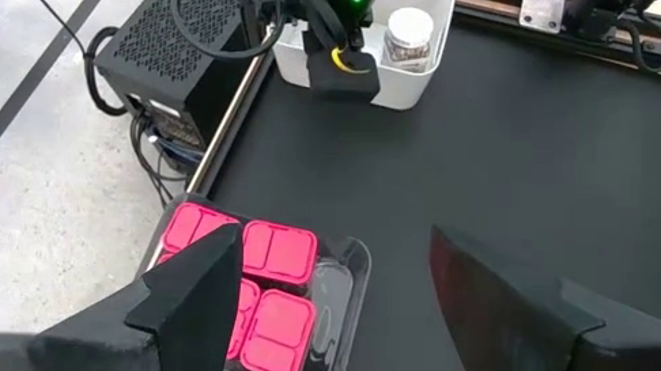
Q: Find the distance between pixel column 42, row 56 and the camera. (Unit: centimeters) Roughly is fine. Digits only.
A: 161
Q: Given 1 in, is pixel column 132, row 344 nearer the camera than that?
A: No
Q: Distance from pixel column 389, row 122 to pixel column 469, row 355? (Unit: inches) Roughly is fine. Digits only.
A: 18
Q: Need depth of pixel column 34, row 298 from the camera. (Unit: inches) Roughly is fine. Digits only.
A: 49
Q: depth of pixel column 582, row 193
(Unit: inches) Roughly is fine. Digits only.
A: 20
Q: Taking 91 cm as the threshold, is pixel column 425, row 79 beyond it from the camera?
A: No
